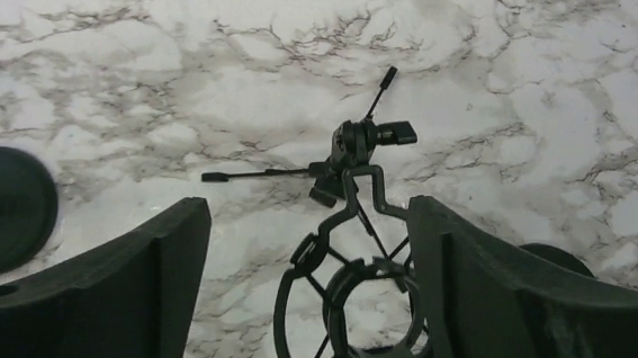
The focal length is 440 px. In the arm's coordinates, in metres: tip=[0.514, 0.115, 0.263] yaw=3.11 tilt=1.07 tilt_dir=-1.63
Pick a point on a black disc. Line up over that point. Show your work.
Black disc: at (9, 188)
Spot straight below the gripper: (307, 227)
Error right in the picture ≈ -0.251 m
Error up in the picture ≈ 0.033 m
Picture right, in the arm's axes = (cos(yaw), sin(yaw)) = (cos(3.11), sin(3.11)) = (-1.000, 0.032)
Picture up, in the arm's axes = (-sin(yaw), cos(yaw)) = (-0.032, -1.000)
Move = error right * picture right + error up * picture up = -0.251 * (-1.000, 0.032) + 0.033 * (-0.032, -1.000) = (0.250, -0.041) m
Goal = tip + move = (0.514, 0.115) + (0.250, -0.041) = (0.764, 0.074) m
Distance to move = sqrt(0.250^2 + (-0.041)^2) = 0.253 m
Lined up before moving (within 0.02 m)? 0.253 >= 0.02, so no
